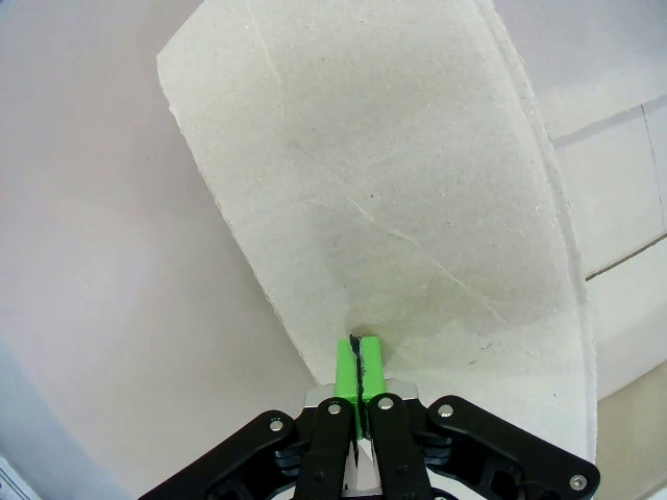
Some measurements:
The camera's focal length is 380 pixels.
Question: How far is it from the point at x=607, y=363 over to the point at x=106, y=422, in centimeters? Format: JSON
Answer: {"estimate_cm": 45.1}

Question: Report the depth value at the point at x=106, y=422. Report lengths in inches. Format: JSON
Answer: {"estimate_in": 11.8}

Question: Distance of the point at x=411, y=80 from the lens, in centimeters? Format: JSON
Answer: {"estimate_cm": 10.0}

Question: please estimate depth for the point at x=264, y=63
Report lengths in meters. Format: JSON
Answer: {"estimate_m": 0.118}

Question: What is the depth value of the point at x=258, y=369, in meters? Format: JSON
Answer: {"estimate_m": 0.256}

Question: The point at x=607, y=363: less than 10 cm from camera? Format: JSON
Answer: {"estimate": false}

